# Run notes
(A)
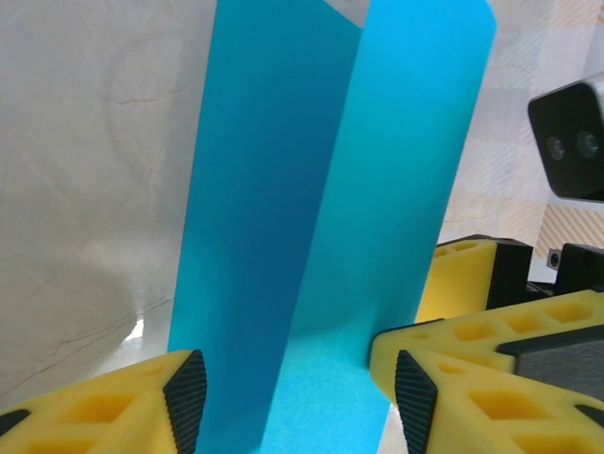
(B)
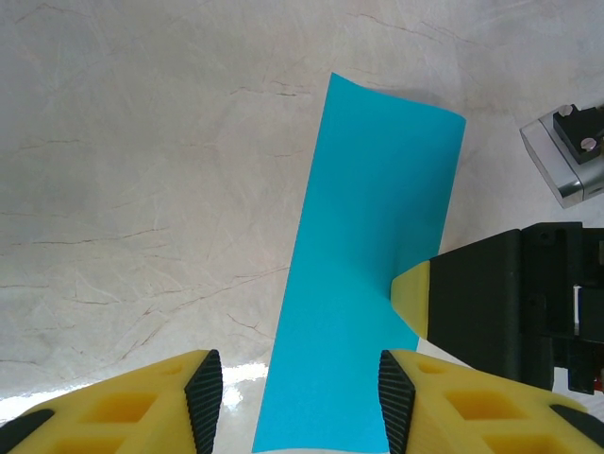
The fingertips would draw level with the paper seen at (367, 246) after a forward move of 112 mm.
